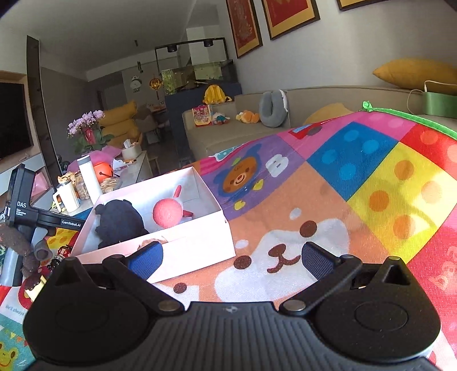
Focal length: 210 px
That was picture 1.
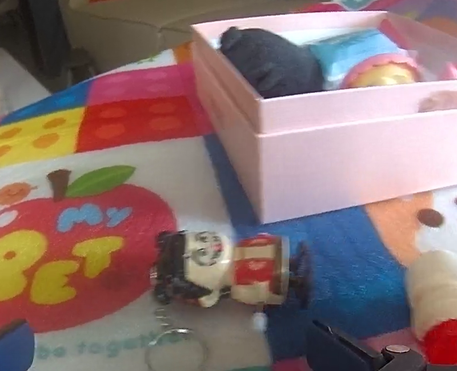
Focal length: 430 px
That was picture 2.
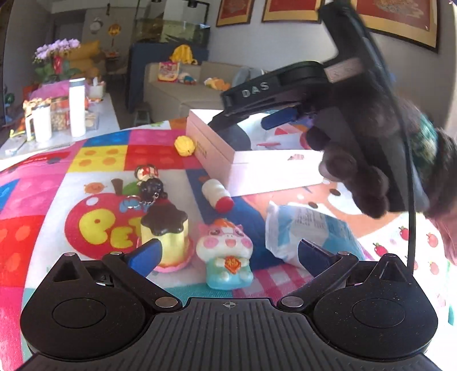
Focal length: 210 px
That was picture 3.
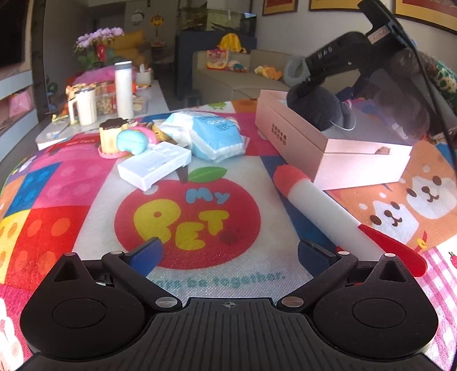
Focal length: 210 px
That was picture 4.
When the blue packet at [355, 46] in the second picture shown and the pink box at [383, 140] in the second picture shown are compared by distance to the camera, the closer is the pink box.
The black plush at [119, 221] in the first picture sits 28.5 cm from the camera.
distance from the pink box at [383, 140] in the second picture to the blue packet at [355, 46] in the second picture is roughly 10.7 cm
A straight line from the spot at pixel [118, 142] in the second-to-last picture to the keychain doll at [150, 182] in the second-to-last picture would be 20.0 cm long.
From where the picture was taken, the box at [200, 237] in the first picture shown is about 22.8 cm away.
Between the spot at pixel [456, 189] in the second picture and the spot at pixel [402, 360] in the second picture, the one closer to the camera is the spot at pixel [402, 360] in the second picture.
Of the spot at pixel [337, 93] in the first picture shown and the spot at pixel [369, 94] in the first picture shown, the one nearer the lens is the spot at pixel [369, 94] in the first picture shown.
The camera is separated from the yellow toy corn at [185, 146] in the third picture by 36.0 cm.
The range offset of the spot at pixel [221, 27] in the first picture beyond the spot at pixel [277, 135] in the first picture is 202.2 cm.
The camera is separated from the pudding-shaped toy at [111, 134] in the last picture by 24.0 cm.
